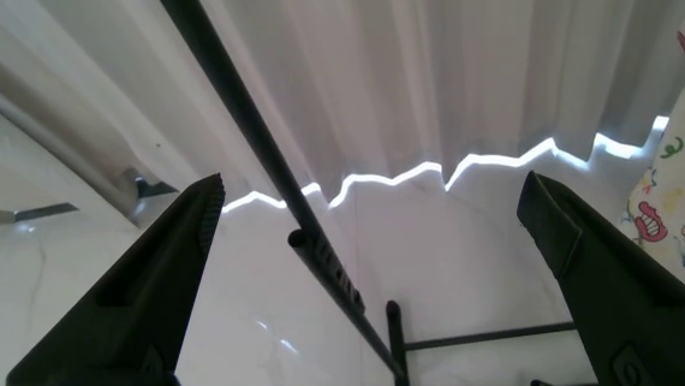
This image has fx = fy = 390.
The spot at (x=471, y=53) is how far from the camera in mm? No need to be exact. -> 949 mm
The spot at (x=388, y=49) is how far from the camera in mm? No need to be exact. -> 943 mm
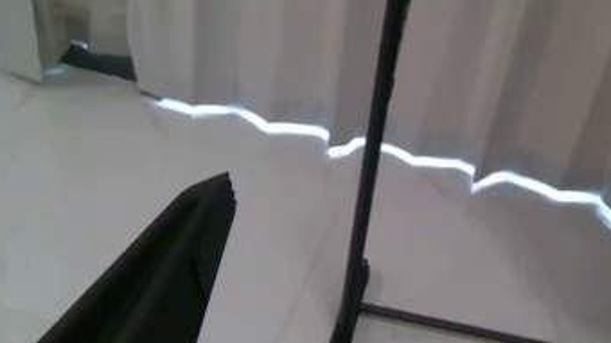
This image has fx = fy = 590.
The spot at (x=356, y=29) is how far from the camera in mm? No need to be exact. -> 1380 mm
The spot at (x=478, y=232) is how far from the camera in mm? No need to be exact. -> 1311 mm
